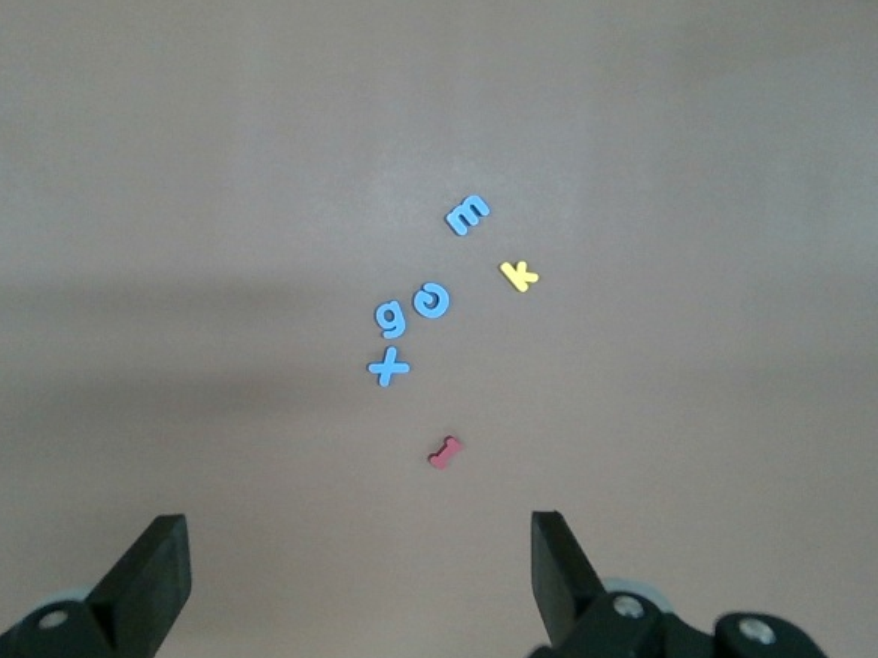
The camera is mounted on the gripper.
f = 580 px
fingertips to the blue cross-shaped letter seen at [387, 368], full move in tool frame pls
0.4 cm right, 3.8 cm down, 37.6 cm forward
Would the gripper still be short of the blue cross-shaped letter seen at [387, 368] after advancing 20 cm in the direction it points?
yes
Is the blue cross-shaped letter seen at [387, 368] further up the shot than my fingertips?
yes
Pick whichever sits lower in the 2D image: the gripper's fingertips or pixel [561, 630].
pixel [561, 630]
